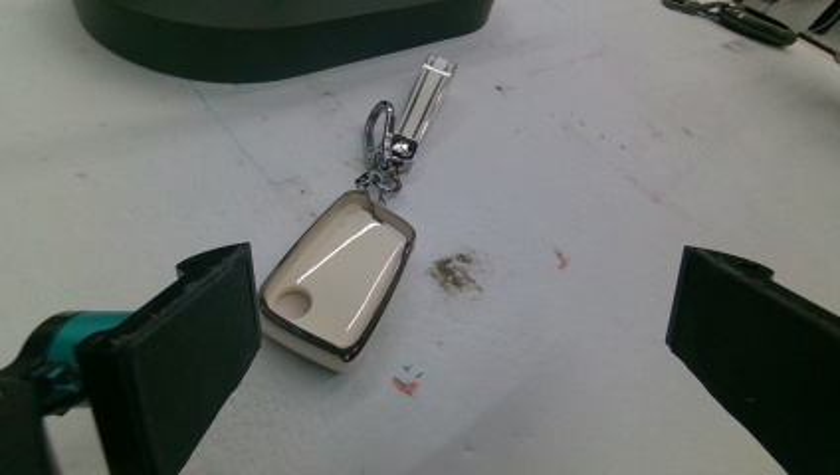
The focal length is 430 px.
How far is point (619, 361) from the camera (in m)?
0.176
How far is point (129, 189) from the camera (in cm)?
17.1
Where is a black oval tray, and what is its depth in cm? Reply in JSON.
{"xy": [276, 46], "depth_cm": 22.0}
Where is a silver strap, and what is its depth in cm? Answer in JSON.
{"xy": [426, 94], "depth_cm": 24.2}
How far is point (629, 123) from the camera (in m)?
0.299
